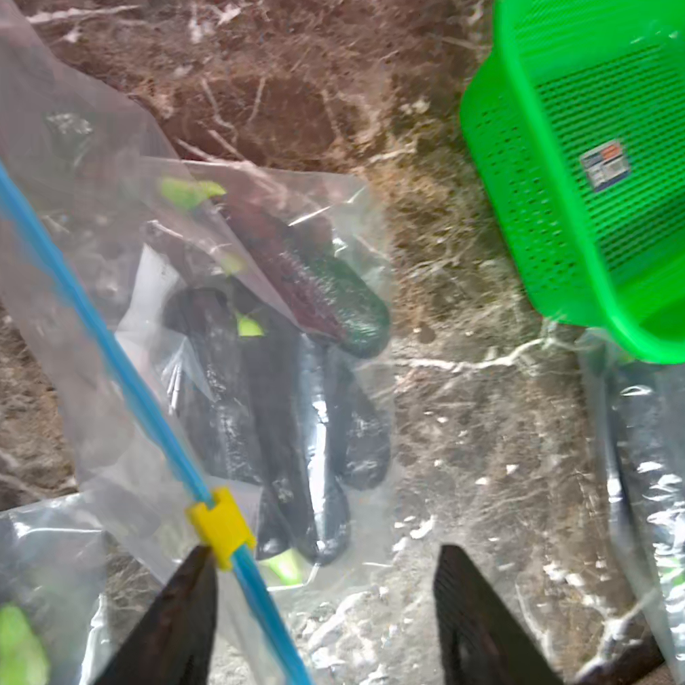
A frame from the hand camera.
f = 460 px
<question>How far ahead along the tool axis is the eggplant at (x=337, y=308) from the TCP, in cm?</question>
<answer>22.8 cm.</answer>
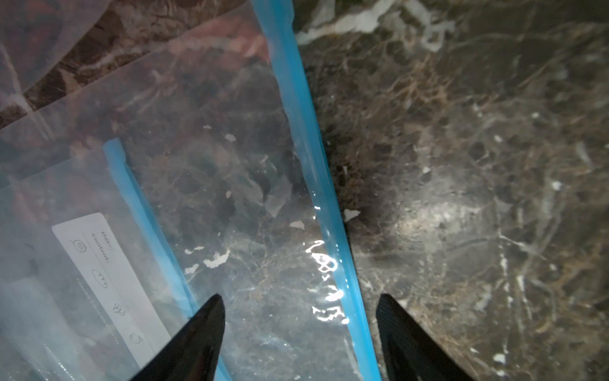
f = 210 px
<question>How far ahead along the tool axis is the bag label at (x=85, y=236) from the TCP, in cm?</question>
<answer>5.6 cm.</answer>
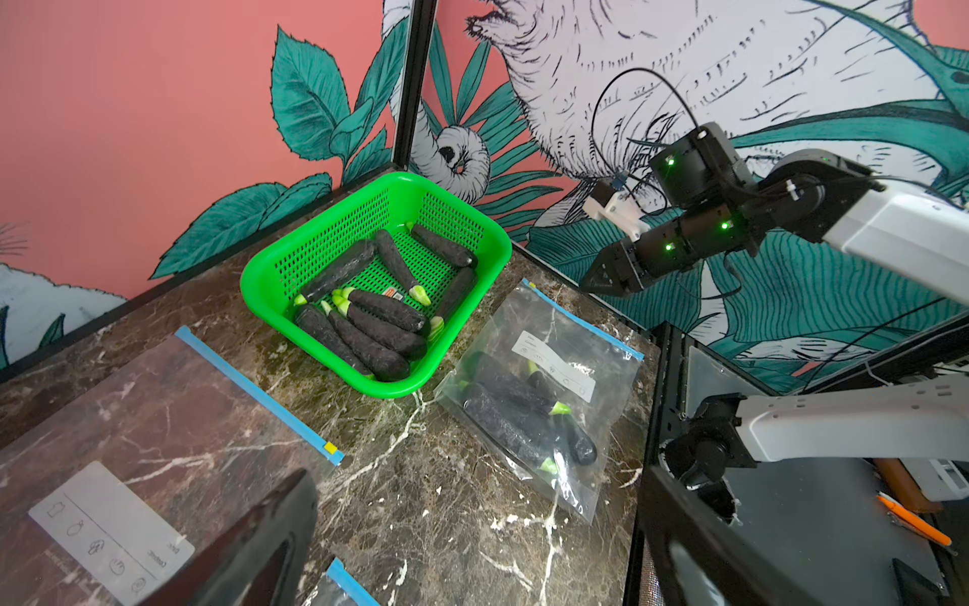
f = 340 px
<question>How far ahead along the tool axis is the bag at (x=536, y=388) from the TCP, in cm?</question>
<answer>32.4 cm.</answer>
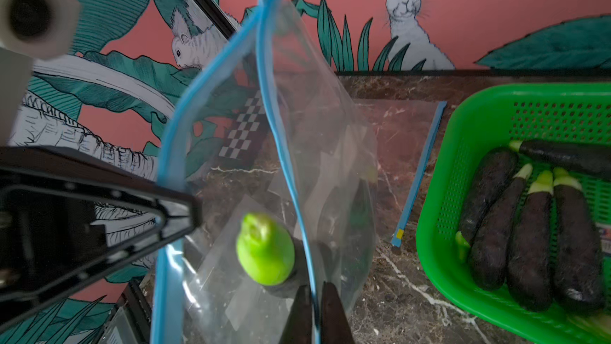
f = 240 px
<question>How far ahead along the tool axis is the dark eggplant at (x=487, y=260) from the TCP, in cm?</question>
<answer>14.4 cm.</answer>
